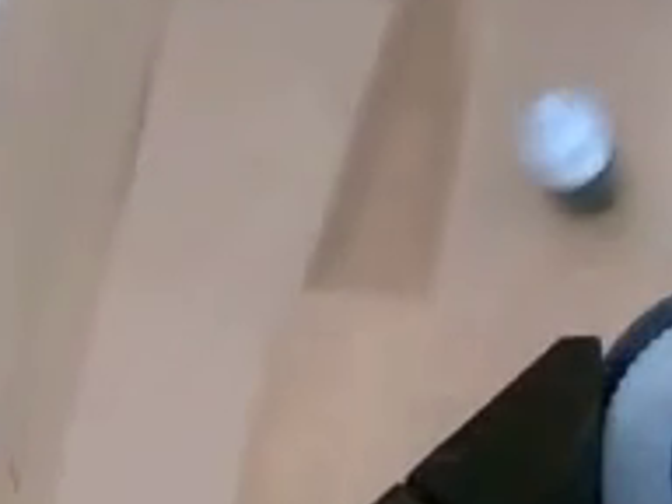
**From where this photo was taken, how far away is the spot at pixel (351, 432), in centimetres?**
The spot at pixel (351, 432) lies at roughly 26.9 centimetres from the camera.

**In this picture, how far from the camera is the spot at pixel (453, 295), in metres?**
The camera is separated from the spot at pixel (453, 295) by 0.268 metres.

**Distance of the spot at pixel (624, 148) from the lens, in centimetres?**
Looking through the camera, the spot at pixel (624, 148) is about 26.1 centimetres away.

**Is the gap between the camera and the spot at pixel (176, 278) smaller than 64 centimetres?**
yes

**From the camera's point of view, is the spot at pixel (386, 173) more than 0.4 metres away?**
no

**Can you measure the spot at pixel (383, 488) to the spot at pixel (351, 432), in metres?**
A string stretched from the spot at pixel (383, 488) to the spot at pixel (351, 432) would measure 0.015 metres.

